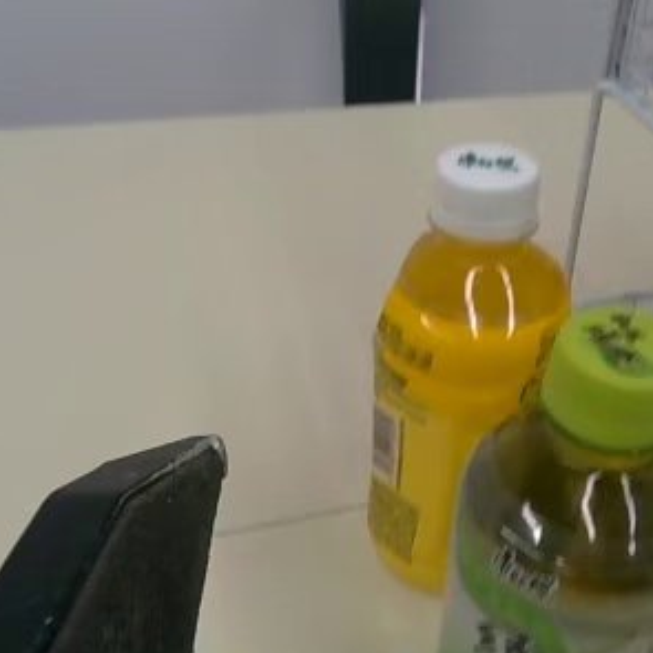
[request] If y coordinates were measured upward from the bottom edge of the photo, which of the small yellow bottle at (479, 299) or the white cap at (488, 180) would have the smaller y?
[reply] the small yellow bottle
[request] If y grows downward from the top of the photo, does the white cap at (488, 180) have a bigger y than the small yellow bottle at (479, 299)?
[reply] no
